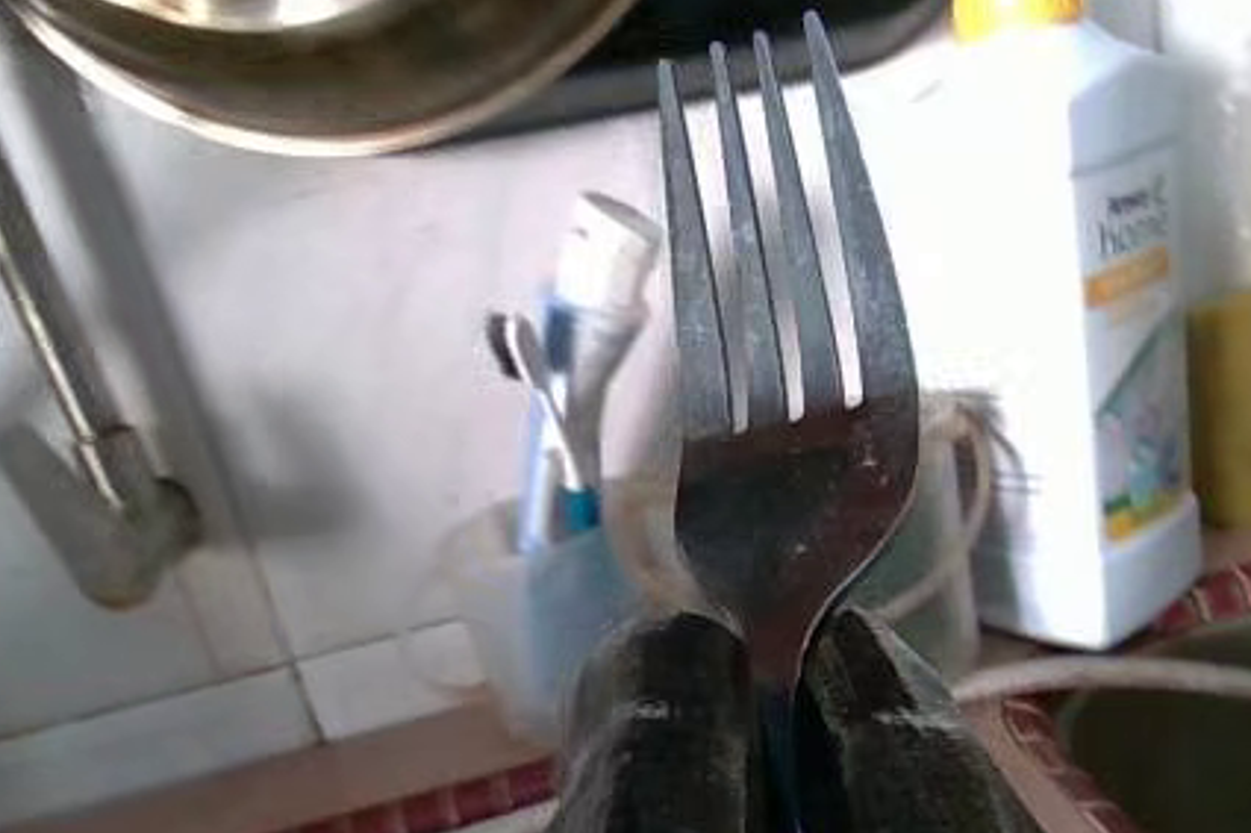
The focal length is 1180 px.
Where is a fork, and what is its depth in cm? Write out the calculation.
Pixel: (787, 507)
Edges: (677, 493), (912, 484)
Size in the image = √((912 − 677)² + (493 − 484)²) = 235 px
Real size ≈ 2.2 cm
Depth = focal length × real size / size in the image = 1180 × 2.2 / 235 = 11.0 cm
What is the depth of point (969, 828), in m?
0.067
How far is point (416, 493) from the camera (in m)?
0.463
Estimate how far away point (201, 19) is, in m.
0.338
